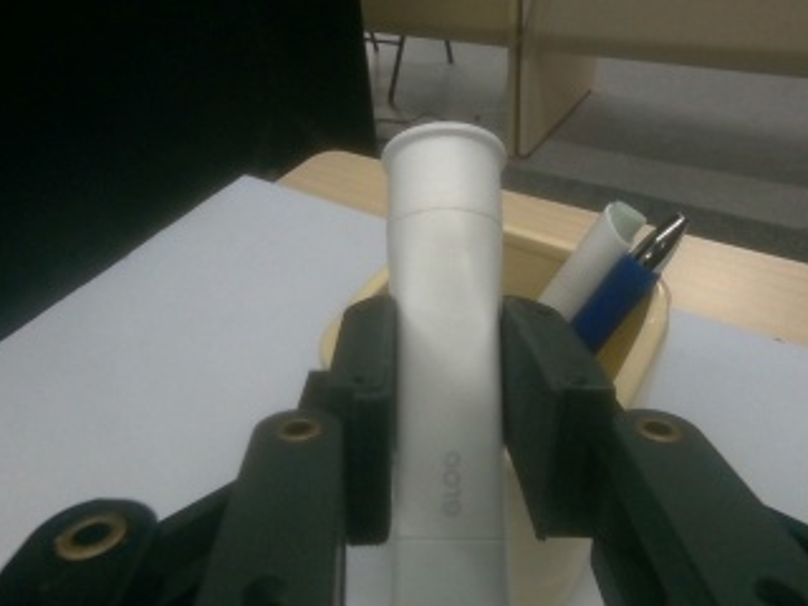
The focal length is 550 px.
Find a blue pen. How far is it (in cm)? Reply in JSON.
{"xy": [632, 279], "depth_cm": 15.5}
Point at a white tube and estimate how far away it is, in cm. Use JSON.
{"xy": [445, 157], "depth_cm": 9.1}
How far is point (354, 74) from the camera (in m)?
1.16
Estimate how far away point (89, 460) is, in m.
0.28
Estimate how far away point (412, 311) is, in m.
0.09
